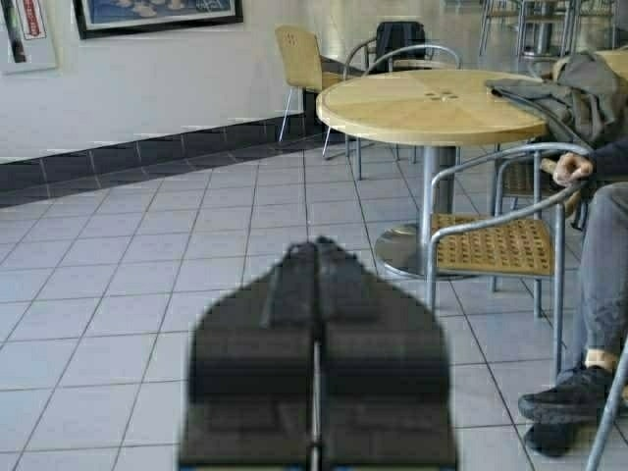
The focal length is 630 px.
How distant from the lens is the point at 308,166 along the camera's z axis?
3.42 metres

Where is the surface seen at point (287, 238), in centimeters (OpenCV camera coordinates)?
(-23.8, 8.9, 265.4)

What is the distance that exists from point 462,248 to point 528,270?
191 mm

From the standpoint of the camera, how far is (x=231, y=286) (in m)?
2.32

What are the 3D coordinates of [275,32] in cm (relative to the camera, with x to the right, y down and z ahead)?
(-38.2, -102.6, 351.2)

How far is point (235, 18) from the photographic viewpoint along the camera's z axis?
11.144 ft

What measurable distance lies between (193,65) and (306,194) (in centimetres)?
100.3

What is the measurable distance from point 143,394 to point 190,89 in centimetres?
206.5

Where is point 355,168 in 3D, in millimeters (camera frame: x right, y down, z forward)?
(62, -263, 3376)

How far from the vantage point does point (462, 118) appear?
1.92 meters

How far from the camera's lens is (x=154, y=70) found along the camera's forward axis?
10.943 feet

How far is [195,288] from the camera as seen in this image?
7.598ft

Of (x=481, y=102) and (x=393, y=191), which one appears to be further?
(x=393, y=191)

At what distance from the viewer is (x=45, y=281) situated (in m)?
2.42

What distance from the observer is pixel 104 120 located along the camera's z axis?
333.0cm

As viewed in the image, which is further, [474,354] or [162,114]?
[162,114]

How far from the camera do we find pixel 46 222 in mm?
2930

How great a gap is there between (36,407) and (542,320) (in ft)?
5.01

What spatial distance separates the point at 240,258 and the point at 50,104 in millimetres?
1480

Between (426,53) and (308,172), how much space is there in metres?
0.92
